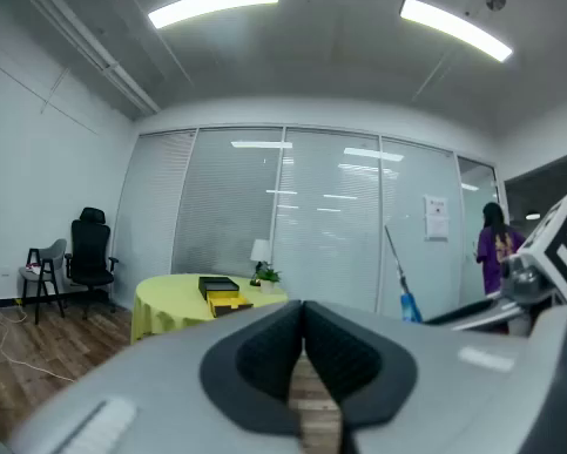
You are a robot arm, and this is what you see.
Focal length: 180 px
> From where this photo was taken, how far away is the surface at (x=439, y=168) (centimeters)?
~163.0 cm
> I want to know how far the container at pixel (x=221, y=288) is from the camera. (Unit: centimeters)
~102.4 cm
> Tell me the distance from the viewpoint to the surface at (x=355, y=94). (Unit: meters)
~1.813 m
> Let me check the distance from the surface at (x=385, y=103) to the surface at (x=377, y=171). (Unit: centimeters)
~105.0 cm
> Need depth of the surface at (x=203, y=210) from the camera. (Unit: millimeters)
~1838 mm
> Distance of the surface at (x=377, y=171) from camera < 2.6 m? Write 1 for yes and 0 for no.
1
